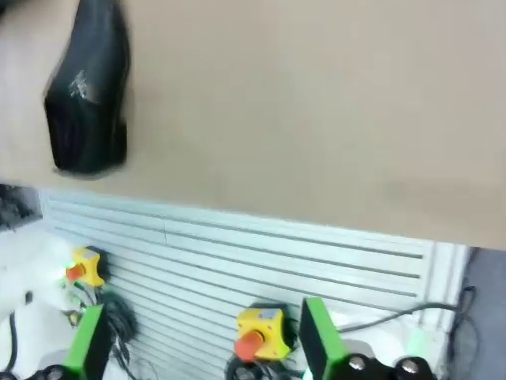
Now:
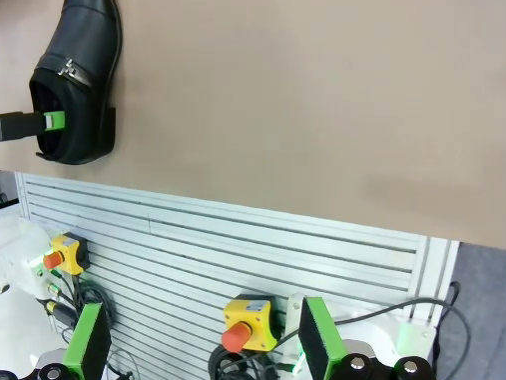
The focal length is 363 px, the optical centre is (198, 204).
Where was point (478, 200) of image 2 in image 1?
[475, 202]
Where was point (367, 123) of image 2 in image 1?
[361, 130]
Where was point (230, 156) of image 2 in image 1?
[233, 168]
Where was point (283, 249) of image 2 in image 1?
[294, 257]
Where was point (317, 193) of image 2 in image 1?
[317, 201]
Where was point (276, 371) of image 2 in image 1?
[290, 378]
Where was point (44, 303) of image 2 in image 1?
[68, 315]
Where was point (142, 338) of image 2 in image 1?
[162, 347]
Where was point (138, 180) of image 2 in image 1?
[149, 193]
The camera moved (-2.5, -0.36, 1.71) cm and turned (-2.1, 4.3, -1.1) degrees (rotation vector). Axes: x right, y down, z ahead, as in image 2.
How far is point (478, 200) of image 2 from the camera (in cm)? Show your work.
In image 1: (475, 202)
Lens distortion: too large to triangulate
Depth ≈ 25.9 cm
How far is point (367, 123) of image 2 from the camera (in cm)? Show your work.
In image 1: (361, 130)
Lens distortion: too large to triangulate
Depth ≈ 30.1 cm
